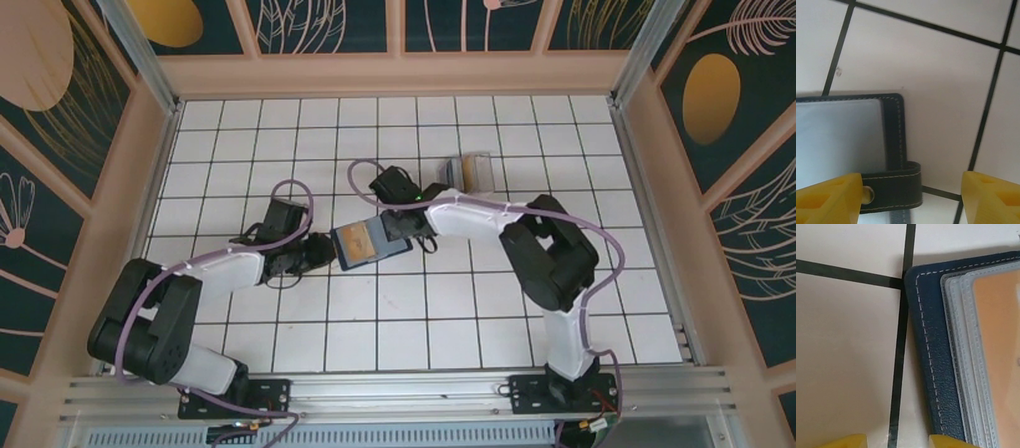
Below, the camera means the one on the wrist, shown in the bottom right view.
Q1. Along the viewing direction, how far away is the point at [886, 373]? Reply in plain English.
A1. About 10.2 centimetres from the camera.

Q2. Quick one: the point at [816, 403] or the point at [1009, 416], which is farther out from the camera? Reply in plain English.
A2. That would be the point at [1009, 416].

Q3. What is the true 3D distance from the point at [846, 259] to the point at [830, 283]? Reply in plain English.
A3. Looks like 1.0 centimetres.

Q4. Can you tell if the point at [913, 429] is more than 18 centimetres away from the camera?
A4. no

Q5. How far into the scene is the point at [962, 235], counting from the camera? Reply in plain English.
A5. Roughly 11.7 centimetres.

